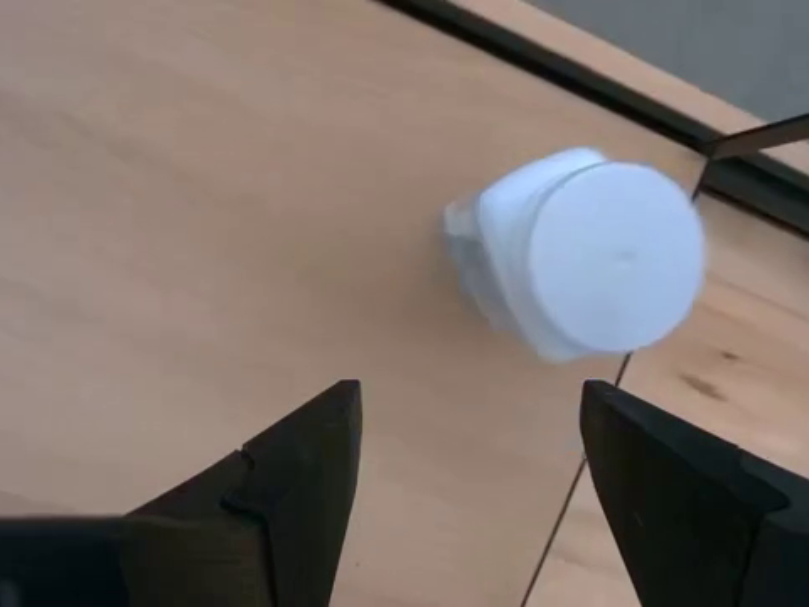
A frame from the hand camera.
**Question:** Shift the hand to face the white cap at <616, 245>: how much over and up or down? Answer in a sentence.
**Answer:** Jog 1.1 inches right and 1.1 inches up.

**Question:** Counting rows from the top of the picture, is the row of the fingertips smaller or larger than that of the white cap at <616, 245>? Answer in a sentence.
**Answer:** The row number is larger for the fingertips.

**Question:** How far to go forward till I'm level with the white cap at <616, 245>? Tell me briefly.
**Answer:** Estimated 0.5 inches.

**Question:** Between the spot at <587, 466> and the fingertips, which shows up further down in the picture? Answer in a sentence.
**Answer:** The spot at <587, 466> is further down in the picture.

